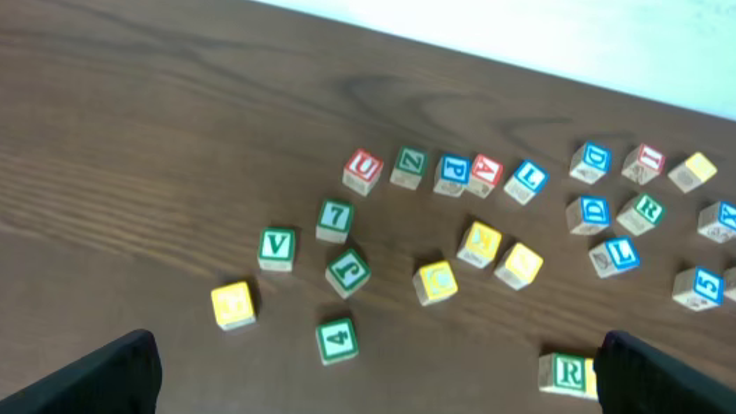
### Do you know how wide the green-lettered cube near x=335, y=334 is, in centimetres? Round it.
Approximately 3 centimetres.

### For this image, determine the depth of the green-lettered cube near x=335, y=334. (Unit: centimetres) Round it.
Approximately 39 centimetres.

